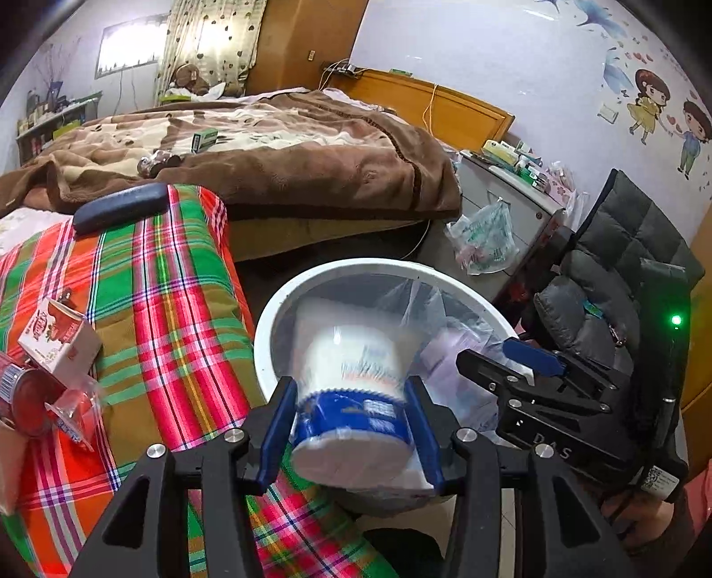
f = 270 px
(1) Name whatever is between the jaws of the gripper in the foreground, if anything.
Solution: A white and blue container
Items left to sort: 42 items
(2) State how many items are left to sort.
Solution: 42 items
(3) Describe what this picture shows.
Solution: A bedroom with a bed under a brown blanket, a plaid cloth, a dark padded chair and a gripper holding a white and blue container over a white-rimmed bin.
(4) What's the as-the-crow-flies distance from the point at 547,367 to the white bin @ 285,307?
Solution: 21.8 cm
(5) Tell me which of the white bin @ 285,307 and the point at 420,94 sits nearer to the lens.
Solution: the white bin @ 285,307
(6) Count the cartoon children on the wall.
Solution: There are two cartoon children on the wall.
